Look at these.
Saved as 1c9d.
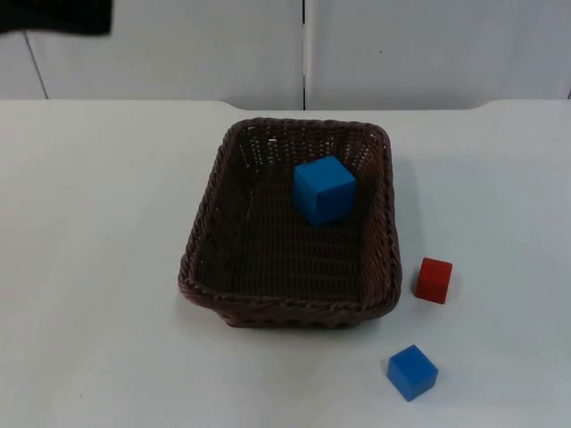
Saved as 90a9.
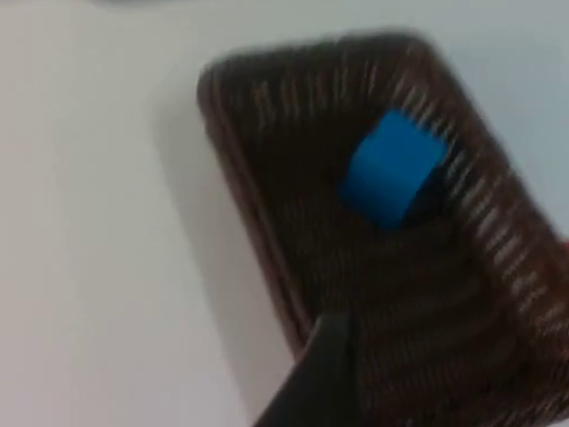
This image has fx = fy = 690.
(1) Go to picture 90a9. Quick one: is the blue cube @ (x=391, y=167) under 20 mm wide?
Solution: Nope
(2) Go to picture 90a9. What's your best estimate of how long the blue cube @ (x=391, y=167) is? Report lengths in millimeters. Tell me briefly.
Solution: Estimated 72 mm.
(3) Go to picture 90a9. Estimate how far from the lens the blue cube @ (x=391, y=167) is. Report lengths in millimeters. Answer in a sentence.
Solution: It's 457 mm away.
